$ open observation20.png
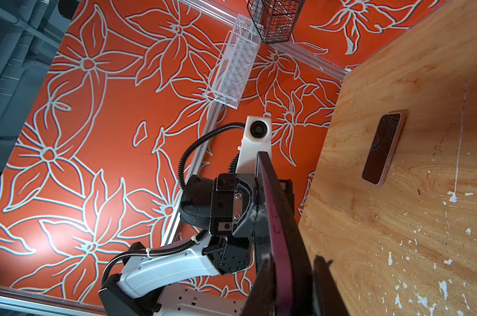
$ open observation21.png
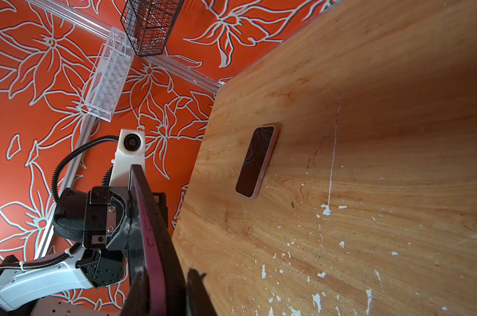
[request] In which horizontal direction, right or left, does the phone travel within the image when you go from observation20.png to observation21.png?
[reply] left
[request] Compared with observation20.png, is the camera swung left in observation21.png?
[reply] no
